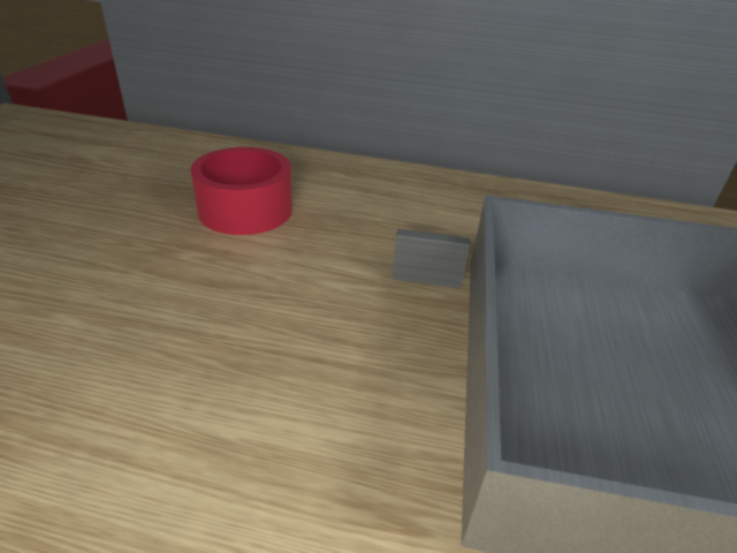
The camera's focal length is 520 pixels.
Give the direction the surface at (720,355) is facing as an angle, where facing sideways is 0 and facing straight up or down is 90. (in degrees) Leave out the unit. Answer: 90
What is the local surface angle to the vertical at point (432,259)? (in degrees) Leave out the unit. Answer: 0
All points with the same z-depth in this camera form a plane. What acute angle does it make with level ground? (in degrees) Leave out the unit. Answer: 53
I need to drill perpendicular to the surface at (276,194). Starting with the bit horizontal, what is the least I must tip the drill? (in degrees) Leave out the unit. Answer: 0
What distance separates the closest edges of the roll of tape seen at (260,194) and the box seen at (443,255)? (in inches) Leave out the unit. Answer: 5
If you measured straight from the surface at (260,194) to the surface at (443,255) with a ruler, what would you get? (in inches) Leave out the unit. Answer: 7
